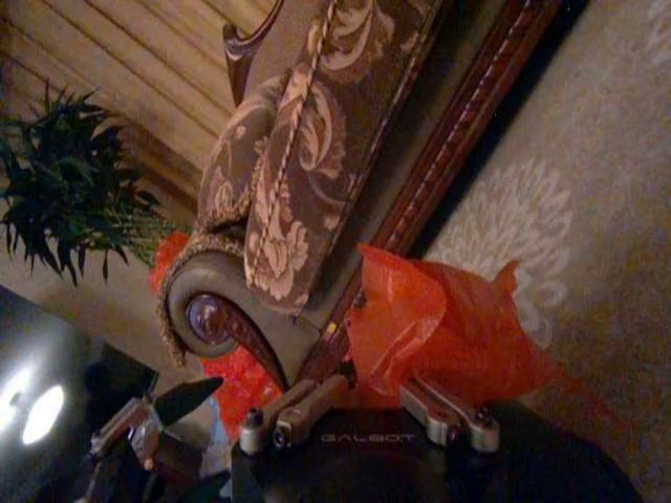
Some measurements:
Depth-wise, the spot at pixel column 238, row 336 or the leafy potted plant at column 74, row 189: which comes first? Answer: Looks like the spot at pixel column 238, row 336.
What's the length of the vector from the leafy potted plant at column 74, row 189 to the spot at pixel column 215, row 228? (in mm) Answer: I'd say 1405 mm.
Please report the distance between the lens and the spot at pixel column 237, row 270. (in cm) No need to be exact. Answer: I'd estimate 96 cm.
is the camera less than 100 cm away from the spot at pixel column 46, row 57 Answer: no
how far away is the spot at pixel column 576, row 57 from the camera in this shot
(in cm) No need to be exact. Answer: Looks like 65 cm.
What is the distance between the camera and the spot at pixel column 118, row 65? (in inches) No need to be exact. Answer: 89 in.
